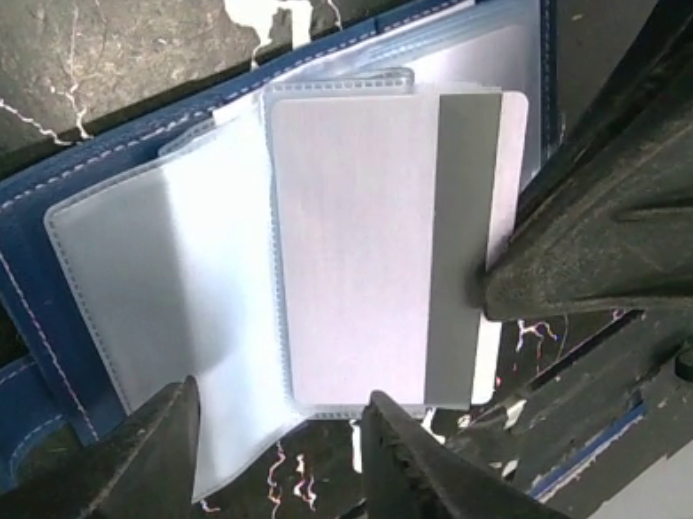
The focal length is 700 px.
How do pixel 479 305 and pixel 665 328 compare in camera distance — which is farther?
pixel 665 328

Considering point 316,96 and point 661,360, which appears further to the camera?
point 661,360

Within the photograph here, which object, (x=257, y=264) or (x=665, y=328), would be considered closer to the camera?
(x=257, y=264)

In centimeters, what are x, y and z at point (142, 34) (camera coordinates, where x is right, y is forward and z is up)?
(-4.1, 13.8, 4.5)

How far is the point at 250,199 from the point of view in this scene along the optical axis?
163 millimetres

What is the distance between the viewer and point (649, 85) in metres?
0.154

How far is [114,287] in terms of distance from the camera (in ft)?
0.494

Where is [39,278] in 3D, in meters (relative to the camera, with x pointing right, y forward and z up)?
(-0.064, 0.141, -0.004)

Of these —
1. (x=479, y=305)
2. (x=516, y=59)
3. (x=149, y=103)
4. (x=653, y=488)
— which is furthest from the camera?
(x=653, y=488)

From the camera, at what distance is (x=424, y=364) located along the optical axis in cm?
17.7

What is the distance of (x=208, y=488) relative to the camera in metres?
0.192

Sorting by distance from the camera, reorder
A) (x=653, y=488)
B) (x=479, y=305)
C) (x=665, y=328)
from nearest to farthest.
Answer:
(x=479, y=305)
(x=665, y=328)
(x=653, y=488)

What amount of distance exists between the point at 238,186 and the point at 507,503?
0.099 metres

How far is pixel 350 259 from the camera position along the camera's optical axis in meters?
0.165

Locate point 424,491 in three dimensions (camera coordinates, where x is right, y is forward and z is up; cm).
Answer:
(1.0, 8.7, -2.9)

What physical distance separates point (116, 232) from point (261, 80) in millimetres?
47

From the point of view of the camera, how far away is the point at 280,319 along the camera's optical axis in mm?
178

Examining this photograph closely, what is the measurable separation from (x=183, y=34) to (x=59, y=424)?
93mm

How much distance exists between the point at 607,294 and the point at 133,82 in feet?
0.373

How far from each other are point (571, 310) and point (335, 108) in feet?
0.233

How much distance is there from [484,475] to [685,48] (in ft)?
0.345

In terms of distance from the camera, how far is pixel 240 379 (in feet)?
0.599

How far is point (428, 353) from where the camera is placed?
6.91 inches
